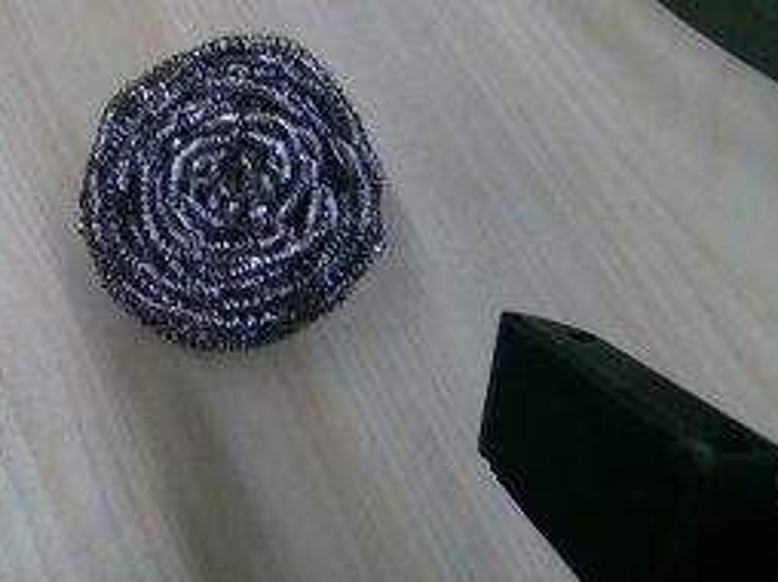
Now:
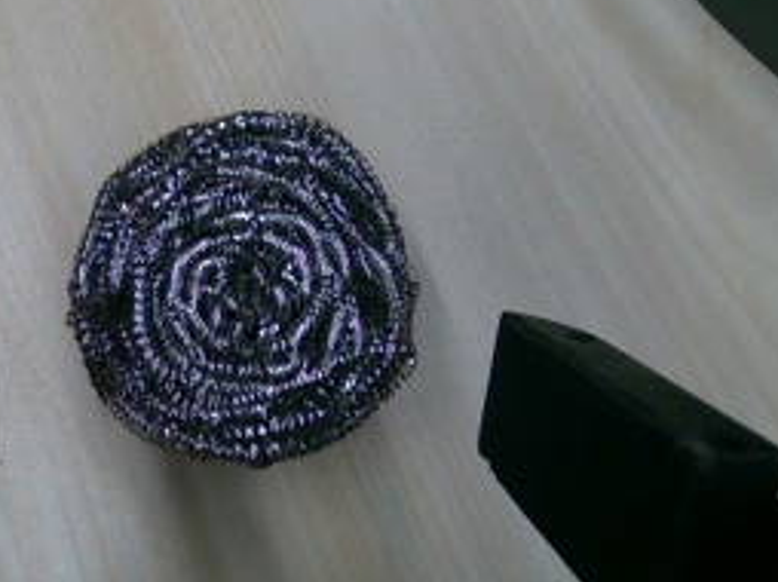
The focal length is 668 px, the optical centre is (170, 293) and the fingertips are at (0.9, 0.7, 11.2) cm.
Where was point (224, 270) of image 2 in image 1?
[217, 163]
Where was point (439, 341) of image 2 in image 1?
[409, 249]
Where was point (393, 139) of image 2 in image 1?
[354, 79]
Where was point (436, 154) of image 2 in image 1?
[392, 92]
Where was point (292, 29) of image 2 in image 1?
out of view
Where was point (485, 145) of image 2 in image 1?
[435, 81]
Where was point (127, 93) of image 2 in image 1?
[118, 51]
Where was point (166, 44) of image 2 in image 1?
[151, 8]
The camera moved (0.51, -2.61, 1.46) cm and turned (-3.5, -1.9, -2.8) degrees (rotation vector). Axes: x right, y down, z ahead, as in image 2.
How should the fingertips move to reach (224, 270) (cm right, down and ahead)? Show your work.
Match in image 1: (217, 163)
Lens distortion: small
With the camera's turn undone = (217, 163) rotated by (3.5, 1.9, 2.8) degrees = (248, 123)
Shift in y = 123 - 270 = -147 px
Pixels from centre = 123 - 293 = -170 px
Depth = (focal length * move down - pixels from centre * move ahead) / shift = (668 * (-2.61) - (-170) * 1.46) / (-147) = (-1743.48 - (-248.2)) / (-147) = -1495.28 / (-147) = 10.2 cm
Right of the camera = (x - centre x) * depth / focal length = (224 - 170) * 10.2 / 668 = 0.8 cm
Down from the camera = (y - centre y) * depth / focal length = (270 - 293) * 10.2 / 668 = -0.4 cm
Offset = (right, down, depth) - fingertips = (0.8, -0.4, 10.2) - (0.9, 0.7, 11.2) = (-0.1, -1.1, -1.0) cm
Between the fingers? maybe
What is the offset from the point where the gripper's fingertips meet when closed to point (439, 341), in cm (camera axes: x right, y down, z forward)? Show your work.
Match in image 1: (409, 249)
Lens distortion: small
With the camera's turn undone = (409, 249) rotated by (3.5, 1.9, 2.8) degrees = (439, 220)
Shift in y = 220 - 341 = -121 px
Pixels from centre = 220 - 293 = -73 px
Depth = (focal length * move down - pixels from centre * move ahead) / shift = (668 * (-2.61) - (-73) * 1.46) / (-121) = (-1743.48 - (-106.58)) / (-121) = -1636.9 / (-121) = 13.5 cm
Right of the camera = (x - centre x) * depth / focal length = (439 - 170) * 13.5 / 668 = 5.4 cm
Down from the camera = (y - centre y) * depth / focal length = (341 - 293) * 13.5 / 668 = 1.0 cm
Offset = (right, down, depth) - fingertips = (5.4, 1.0, 13.5) - (0.9, 0.7, 11.2) = (4.5, 0.3, 2.3) cm
Between the fingers? no
